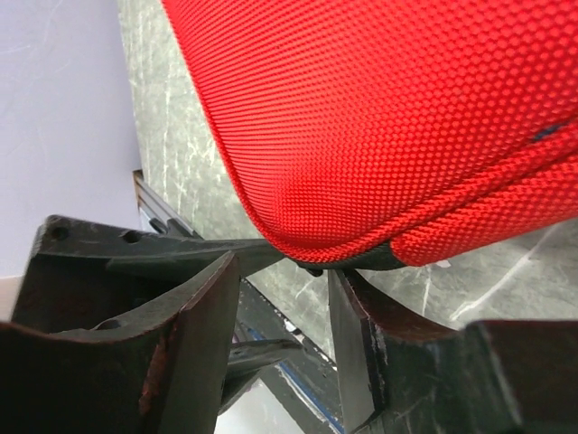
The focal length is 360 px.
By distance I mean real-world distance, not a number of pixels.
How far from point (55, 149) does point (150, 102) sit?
8.41 inches

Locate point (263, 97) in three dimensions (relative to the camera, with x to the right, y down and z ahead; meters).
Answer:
(-0.010, -0.035, 0.106)

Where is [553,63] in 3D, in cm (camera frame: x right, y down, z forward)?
(4.5, -2.7, 6.2)

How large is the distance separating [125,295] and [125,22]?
49.1cm

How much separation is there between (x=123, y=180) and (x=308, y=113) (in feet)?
2.217

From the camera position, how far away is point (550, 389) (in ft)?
0.099

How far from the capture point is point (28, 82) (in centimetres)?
54.2

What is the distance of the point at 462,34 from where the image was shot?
6.8 cm

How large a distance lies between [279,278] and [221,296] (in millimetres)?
225

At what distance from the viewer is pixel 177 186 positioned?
51.2cm

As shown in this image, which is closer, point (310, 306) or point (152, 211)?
point (310, 306)

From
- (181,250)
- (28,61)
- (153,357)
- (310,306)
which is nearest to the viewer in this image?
(153,357)

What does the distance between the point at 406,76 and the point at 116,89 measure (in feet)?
2.171

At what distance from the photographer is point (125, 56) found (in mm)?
565

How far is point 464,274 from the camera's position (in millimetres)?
179

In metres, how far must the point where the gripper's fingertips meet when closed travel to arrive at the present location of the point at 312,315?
0.171

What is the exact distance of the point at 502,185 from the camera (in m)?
0.076

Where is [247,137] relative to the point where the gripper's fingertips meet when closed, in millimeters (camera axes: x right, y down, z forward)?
(-11, -44, -31)

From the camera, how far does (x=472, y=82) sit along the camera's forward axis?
7.0 cm

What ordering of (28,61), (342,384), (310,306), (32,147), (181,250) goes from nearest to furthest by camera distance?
(342,384)
(181,250)
(310,306)
(28,61)
(32,147)

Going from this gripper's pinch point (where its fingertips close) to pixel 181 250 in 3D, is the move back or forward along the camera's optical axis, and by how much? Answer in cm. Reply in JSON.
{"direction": "forward", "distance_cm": 2.6}

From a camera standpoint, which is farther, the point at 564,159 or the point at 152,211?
the point at 152,211

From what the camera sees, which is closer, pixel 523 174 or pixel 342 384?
pixel 523 174

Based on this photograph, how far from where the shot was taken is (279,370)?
0.369 m

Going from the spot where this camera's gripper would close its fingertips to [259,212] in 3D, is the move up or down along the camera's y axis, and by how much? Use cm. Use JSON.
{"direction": "up", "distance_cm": 2.0}

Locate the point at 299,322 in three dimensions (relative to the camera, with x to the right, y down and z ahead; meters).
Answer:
(0.003, 0.098, 0.326)

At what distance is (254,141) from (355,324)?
0.067m
